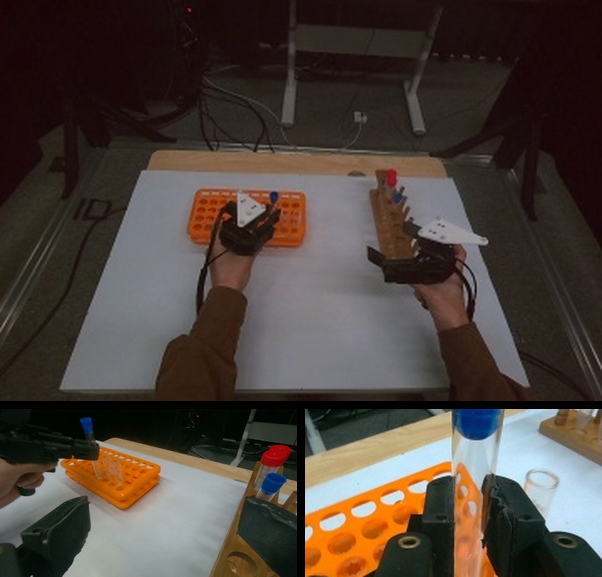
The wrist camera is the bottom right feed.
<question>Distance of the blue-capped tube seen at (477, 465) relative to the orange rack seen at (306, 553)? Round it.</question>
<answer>Approximately 15 cm.</answer>
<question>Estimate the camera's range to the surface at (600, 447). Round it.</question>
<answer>The surface at (600, 447) sits about 31 cm away.</answer>
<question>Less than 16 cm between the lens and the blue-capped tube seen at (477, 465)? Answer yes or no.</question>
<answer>yes</answer>
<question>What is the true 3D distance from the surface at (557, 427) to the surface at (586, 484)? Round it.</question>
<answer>~9 cm</answer>
